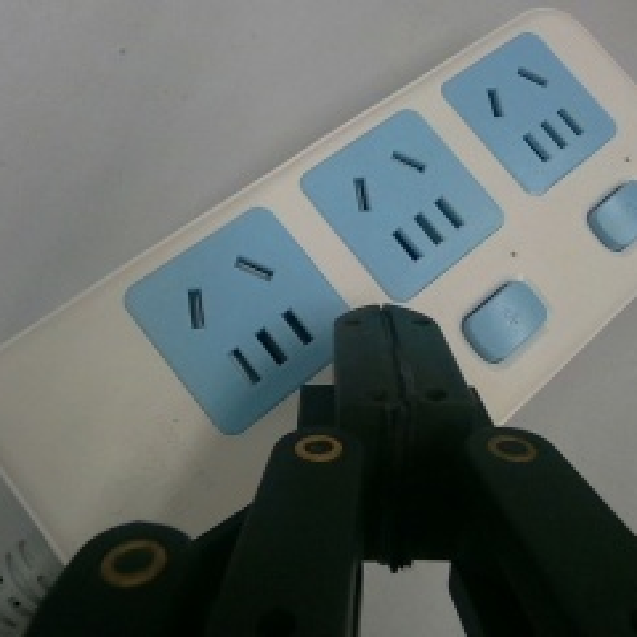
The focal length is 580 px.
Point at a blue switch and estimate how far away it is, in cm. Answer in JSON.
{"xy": [502, 322], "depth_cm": 12.0}
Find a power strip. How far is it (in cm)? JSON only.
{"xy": [500, 203], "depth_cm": 12.8}
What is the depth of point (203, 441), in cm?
10.6
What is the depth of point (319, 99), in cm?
16.1
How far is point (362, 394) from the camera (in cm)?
7.8
